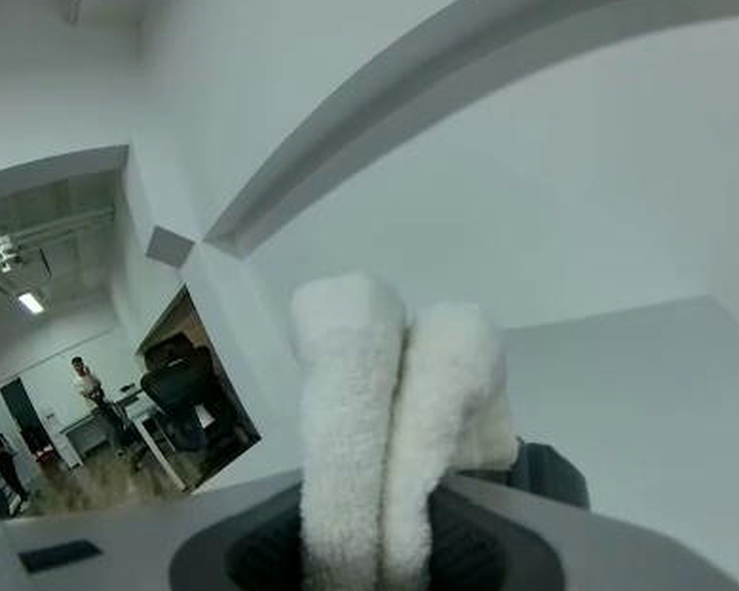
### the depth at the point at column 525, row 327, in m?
Approximately 0.683 m.

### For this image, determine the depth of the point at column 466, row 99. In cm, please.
Approximately 60.5 cm.

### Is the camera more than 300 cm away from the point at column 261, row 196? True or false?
False.

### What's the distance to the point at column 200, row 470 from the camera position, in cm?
Approximately 198.9 cm.

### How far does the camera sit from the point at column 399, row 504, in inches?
Approximately 2.7 in.

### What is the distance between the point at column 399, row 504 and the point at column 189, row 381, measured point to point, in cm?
Approximately 210.4 cm.

